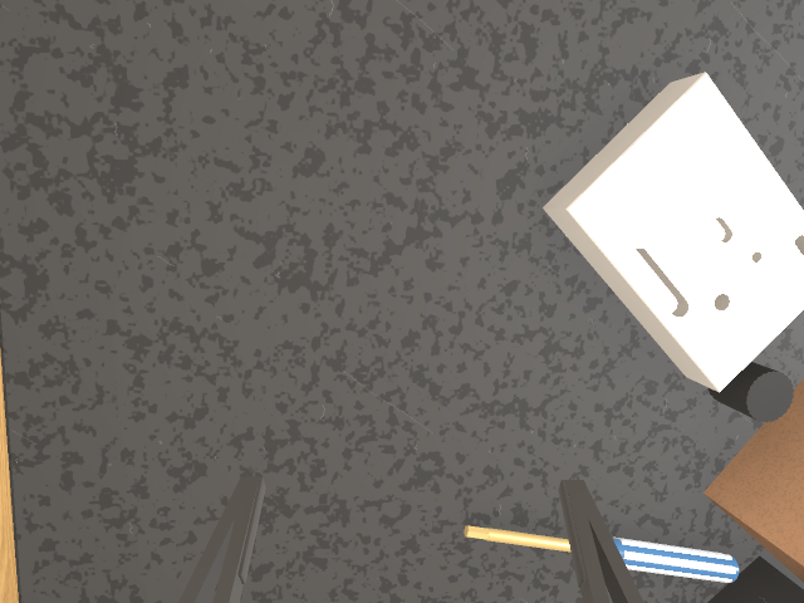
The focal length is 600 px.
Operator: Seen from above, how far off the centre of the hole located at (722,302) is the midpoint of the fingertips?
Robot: 149 mm
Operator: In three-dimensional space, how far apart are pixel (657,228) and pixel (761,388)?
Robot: 86 mm
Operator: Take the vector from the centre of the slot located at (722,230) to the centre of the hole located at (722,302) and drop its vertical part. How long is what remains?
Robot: 30 mm
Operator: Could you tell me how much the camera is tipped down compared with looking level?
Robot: 76 degrees
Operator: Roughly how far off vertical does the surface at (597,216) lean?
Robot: 90 degrees
